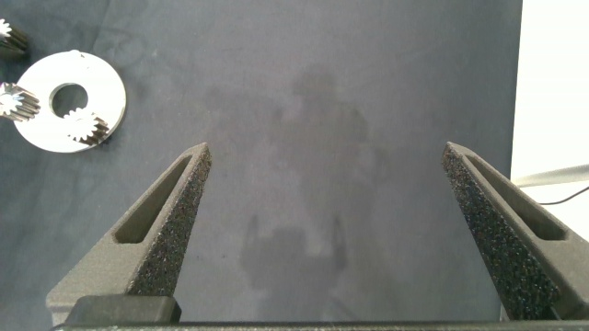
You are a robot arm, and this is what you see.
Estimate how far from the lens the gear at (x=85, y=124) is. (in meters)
0.375 m
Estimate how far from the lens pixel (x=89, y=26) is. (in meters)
0.412 m
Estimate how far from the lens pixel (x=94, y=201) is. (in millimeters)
376 mm
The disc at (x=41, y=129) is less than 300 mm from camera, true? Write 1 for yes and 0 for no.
0
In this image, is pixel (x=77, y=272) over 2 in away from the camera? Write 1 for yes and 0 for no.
1
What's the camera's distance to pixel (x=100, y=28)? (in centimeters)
41.3 cm
